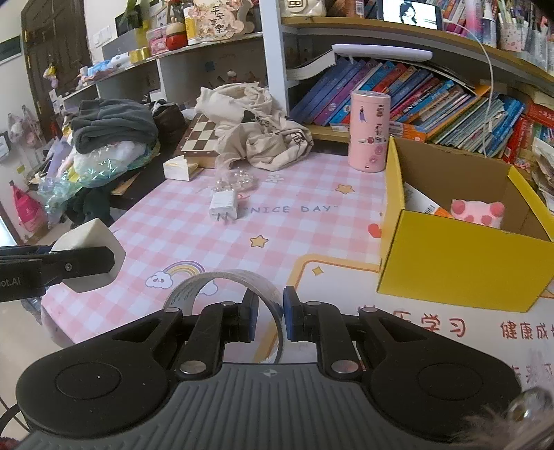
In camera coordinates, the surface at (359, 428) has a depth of 4 centimeters.
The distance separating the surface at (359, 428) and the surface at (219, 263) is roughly 32 centimeters.
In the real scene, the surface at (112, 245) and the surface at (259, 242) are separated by 23 centimeters, point to point.
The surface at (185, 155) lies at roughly 56 centimeters from the camera.
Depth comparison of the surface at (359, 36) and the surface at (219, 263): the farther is the surface at (359, 36).
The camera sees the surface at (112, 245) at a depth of 16 centimeters.
